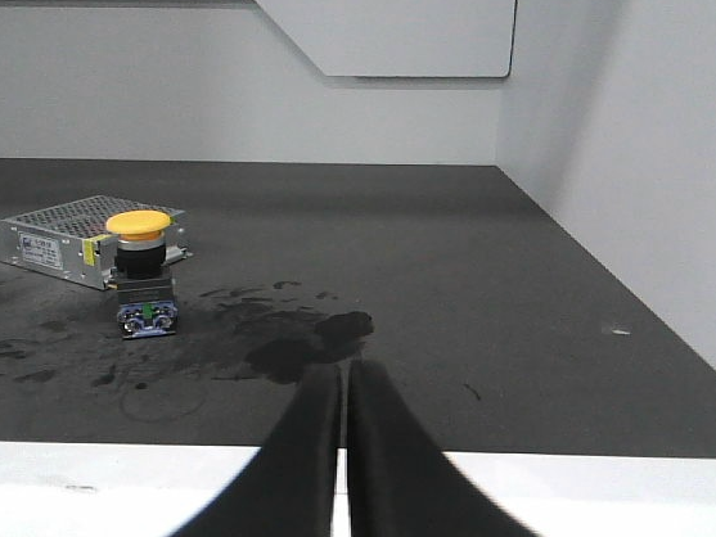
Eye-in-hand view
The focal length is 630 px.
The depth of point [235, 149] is 38 inches.
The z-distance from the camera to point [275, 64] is 37 inches.
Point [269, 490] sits 3 inches from the camera.
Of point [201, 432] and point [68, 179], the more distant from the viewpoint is point [68, 179].
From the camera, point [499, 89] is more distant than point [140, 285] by 22 inches.
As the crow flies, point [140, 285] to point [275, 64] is 24 inches.
